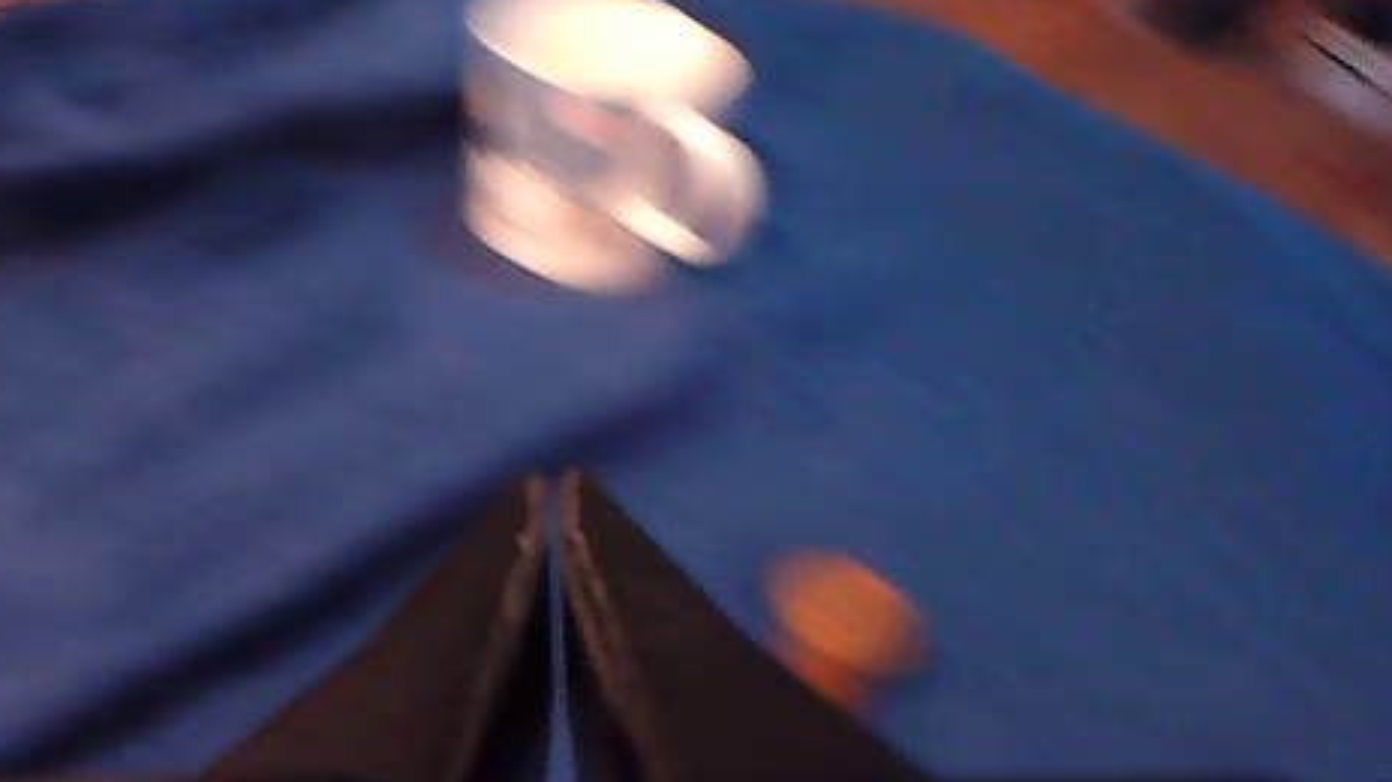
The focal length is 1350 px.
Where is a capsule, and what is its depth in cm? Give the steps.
Pixel: (840, 624)
Edges: (773, 573), (903, 674)
Apparent span = √((903 - 773)² + (674 - 573)²) = 165 px
Physical span ≈ 4.1 cm
Depth = focal length · physical span / apparent span = 1350 · 4.1 / 165 = 33.5 cm
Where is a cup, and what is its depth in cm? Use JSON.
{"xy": [599, 130], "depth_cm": 44.9}
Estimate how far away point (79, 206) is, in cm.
44.7
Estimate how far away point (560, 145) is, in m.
0.459
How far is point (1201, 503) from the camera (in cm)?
40.8
